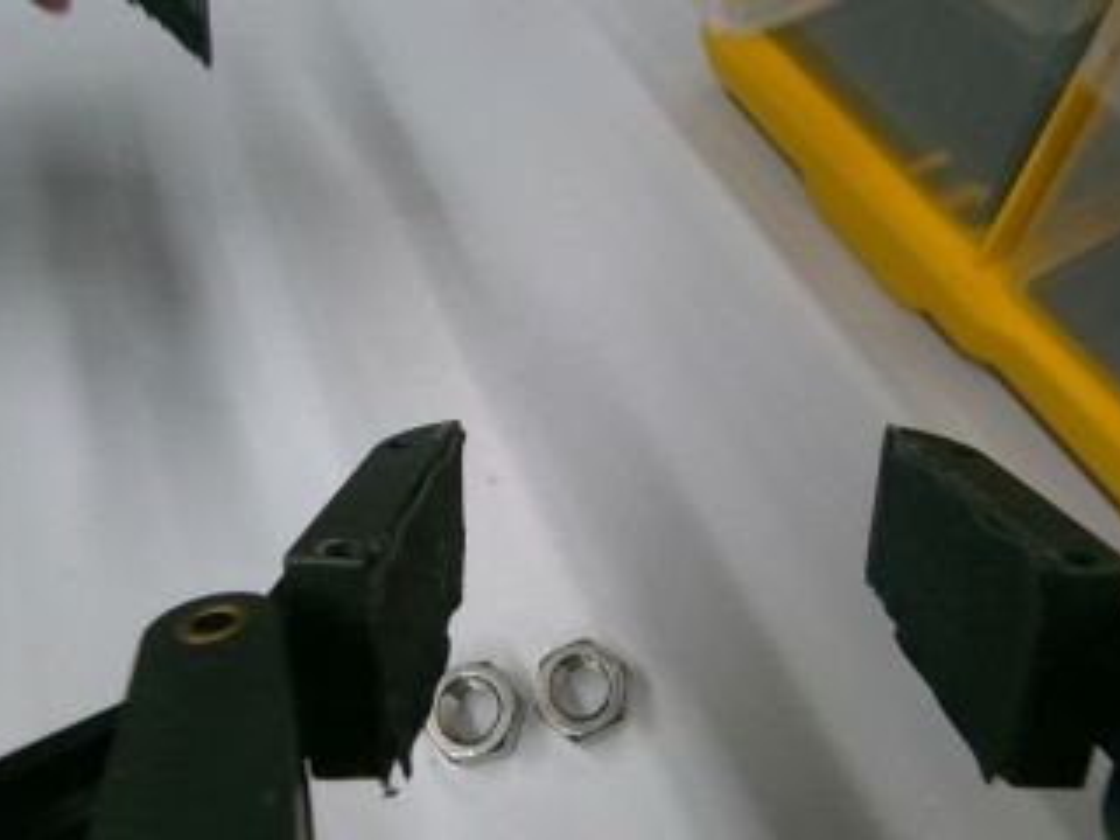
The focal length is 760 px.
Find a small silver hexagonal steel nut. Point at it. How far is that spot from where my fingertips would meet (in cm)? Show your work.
Where the fingertips would meet: pixel (654, 464), depth ≈ 11.2 cm
Small silver hexagonal steel nut: pixel (582, 726), depth ≈ 17.6 cm
Ahead = object depth - fingertip depth = 17.6 - 11.2 = 6.4 cm
Right of the fingertips ≈ -1.1 cm
Down from the fingertips ≈ 6.5 cm
Distance = √(ahead² + right² + down²) = √(6.4² + (-1.1)² + 6.5²) = 9.2 cm
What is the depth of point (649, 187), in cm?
26.9
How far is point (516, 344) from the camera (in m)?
0.24
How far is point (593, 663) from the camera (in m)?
0.18
